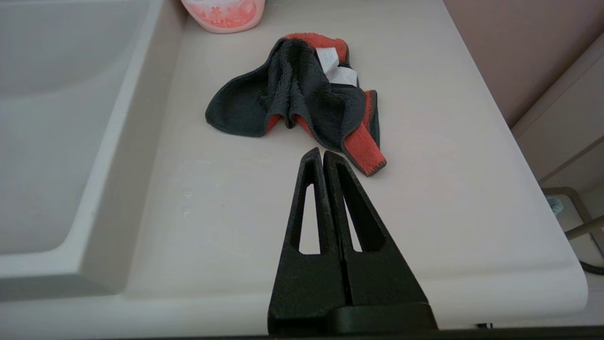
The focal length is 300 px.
How far back from the lens is the towel at (302, 94)? -> 312 mm
What's the z-distance of the point at (138, 323) from the camera? -> 238 mm
What's the camera depth reading for the point at (345, 58)? -> 347 mm
The point at (172, 142) is less than 430 mm from camera, true? Return a boolean. -> true
Quick one: depth of the point at (241, 81)? -> 328 mm
what depth is the point at (402, 140) at -> 311 mm
